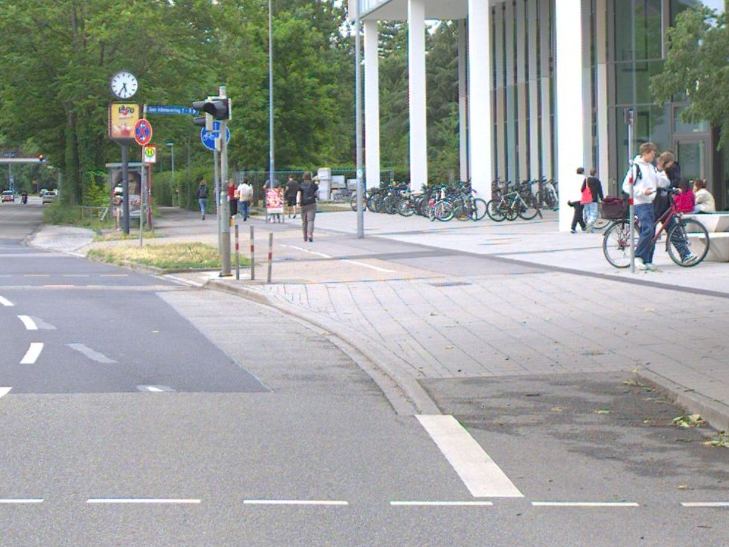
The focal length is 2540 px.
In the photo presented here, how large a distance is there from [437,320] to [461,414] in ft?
36.4

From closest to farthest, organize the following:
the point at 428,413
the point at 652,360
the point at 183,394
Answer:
the point at 428,413, the point at 183,394, the point at 652,360

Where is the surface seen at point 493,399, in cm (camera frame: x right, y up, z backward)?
(91, -88, -1800)

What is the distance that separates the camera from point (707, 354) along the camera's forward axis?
69.2 feet

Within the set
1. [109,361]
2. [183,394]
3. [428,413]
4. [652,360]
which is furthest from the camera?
[109,361]

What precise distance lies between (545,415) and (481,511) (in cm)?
495

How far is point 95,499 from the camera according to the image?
12.3 metres

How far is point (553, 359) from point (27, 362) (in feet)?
15.1

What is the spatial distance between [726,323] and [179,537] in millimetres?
14443

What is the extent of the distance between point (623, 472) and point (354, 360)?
29.3ft

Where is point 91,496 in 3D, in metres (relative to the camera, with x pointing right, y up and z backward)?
(-1.34, -1.08, -12.41)

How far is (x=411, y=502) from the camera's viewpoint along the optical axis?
40.5 feet

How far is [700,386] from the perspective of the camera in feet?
60.5

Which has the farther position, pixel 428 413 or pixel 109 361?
pixel 109 361

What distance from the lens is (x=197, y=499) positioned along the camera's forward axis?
12376 mm

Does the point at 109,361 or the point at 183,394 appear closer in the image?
the point at 183,394

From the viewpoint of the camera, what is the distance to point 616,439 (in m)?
15.6

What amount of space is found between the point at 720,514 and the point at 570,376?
7.71 m

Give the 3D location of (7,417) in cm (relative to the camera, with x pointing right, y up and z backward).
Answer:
(-233, -93, -1651)

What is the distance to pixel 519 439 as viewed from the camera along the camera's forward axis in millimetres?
15485

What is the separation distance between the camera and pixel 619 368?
2015cm

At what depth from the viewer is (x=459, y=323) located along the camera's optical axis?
90.5 feet
